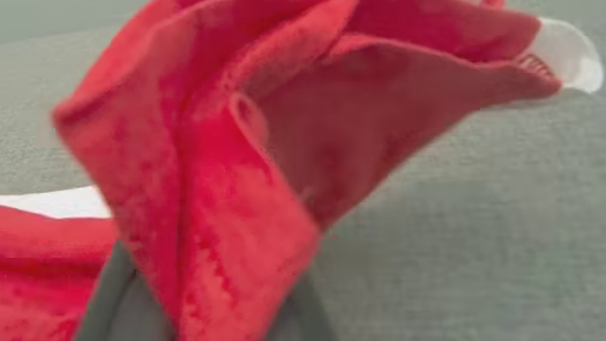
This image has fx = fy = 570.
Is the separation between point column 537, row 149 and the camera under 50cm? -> yes
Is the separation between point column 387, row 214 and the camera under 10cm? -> no
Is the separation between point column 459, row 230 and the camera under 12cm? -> no
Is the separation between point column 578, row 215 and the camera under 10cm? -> no
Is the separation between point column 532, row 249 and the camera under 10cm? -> no
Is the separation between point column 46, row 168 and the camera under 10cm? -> no
